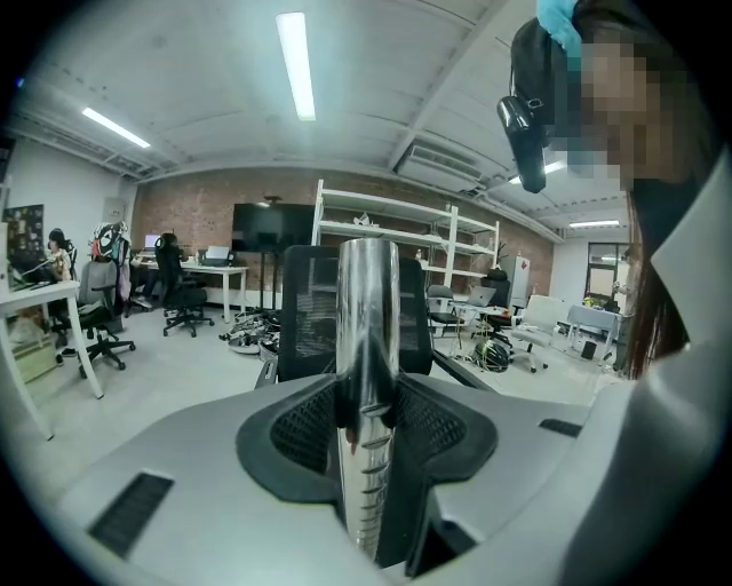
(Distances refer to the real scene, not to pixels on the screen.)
the point at [313, 148] / the point at [507, 385] distance: 4.5m.
closest between the point at [370, 140] and the point at [358, 169]: The point at [370, 140].
3D distance between the point at [300, 226] and the point at [273, 189]: 1.1m.
the point at [507, 385] range from camera: 1.3m.
the point at [396, 142] depth from viewpoint: 2.3m.
the point at [313, 148] depth: 2.6m.
